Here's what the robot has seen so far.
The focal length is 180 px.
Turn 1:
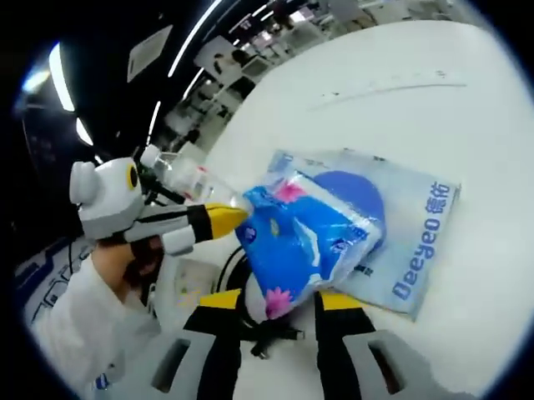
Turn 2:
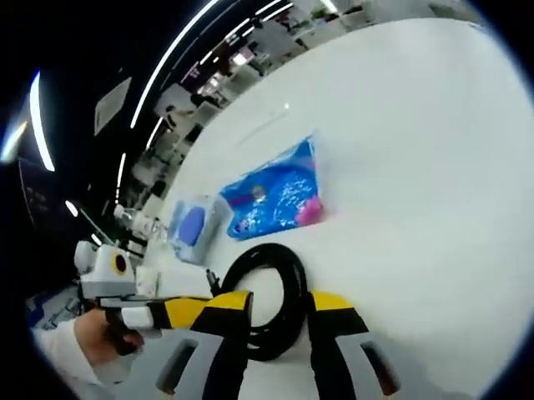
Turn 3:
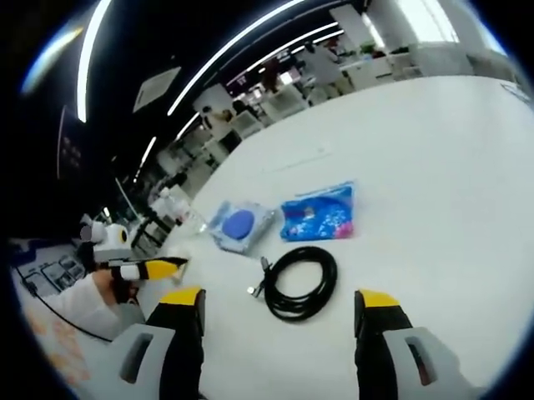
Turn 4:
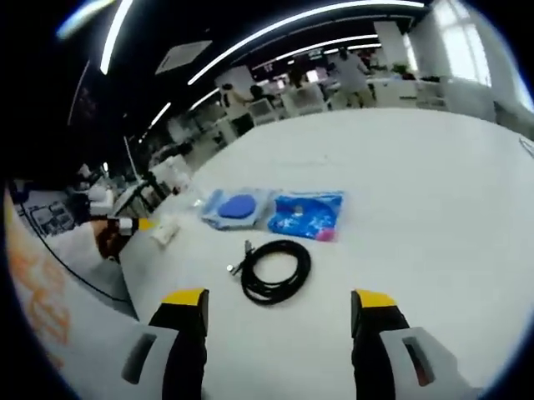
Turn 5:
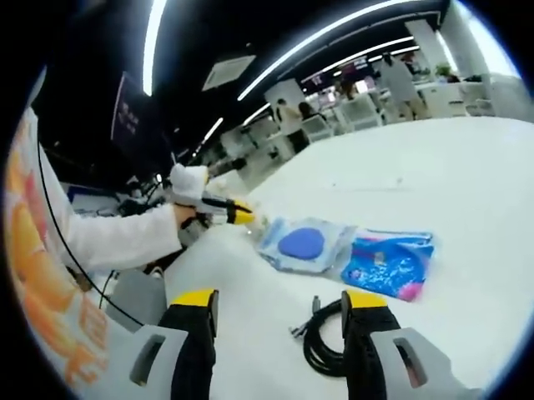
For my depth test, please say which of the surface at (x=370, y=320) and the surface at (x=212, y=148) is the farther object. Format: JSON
{"answer": "surface at (x=212, y=148)"}
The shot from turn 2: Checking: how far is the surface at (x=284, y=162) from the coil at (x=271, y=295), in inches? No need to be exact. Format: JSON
{"answer_in": 5}
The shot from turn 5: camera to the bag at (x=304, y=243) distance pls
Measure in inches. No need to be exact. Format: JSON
{"answer_in": 13}
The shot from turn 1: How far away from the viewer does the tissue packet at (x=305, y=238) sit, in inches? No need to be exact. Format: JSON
{"answer_in": 5}
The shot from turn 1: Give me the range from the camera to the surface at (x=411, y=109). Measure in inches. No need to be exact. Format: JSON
{"answer_in": 6}
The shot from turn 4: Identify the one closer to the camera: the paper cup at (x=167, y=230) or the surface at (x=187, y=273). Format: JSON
{"answer": "surface at (x=187, y=273)"}
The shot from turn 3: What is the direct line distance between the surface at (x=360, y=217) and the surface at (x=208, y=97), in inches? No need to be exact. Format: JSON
{"answer_in": 206}
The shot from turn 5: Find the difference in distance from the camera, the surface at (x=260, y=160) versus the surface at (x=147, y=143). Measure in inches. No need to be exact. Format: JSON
{"answer_in": 174}
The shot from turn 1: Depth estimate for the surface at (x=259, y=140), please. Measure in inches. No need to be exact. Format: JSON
{"answer_in": 14}
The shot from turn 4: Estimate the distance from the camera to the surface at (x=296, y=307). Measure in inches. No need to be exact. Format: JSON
{"answer_in": 8}
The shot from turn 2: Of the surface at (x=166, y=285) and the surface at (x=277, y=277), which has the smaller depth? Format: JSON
{"answer": "surface at (x=277, y=277)"}
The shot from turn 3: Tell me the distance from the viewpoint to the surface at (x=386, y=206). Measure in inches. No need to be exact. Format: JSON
{"answer_in": 9}
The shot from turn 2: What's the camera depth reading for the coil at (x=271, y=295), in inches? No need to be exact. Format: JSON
{"answer_in": 6}
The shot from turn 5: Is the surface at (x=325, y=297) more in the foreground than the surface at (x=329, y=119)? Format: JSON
{"answer": true}
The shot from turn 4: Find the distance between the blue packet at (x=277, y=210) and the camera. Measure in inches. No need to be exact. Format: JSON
{"answer_in": 13}
